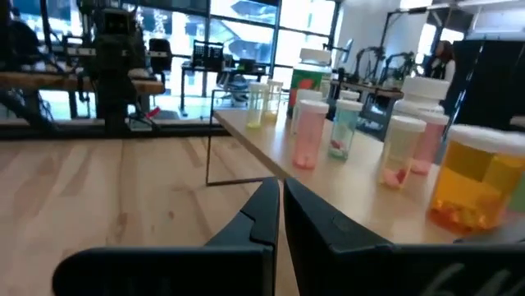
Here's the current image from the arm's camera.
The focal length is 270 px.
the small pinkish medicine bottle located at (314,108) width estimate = 0.9 in
